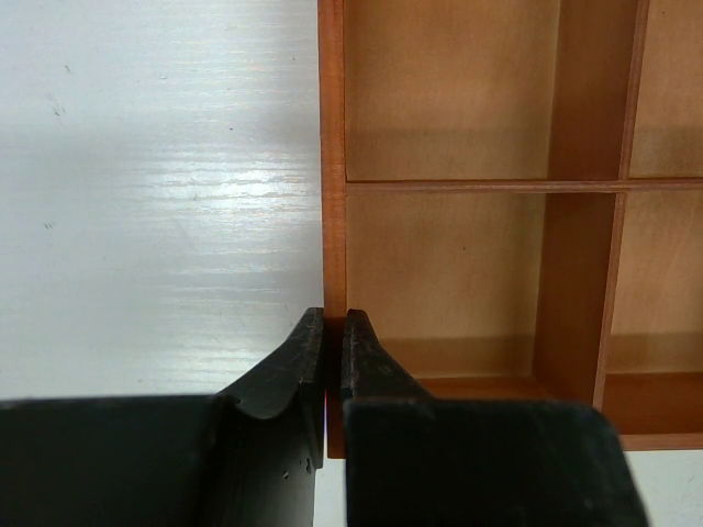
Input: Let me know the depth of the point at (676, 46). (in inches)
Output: 6.1 inches from the camera.
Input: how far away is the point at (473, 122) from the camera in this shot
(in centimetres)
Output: Close to 16.2 centimetres.
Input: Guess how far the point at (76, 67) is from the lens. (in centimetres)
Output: The point at (76, 67) sits about 16.0 centimetres away.
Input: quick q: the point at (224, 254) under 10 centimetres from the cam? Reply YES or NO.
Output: NO.
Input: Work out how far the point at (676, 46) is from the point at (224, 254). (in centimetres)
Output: Around 18.7 centimetres.
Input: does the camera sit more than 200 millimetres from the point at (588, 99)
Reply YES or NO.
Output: NO.
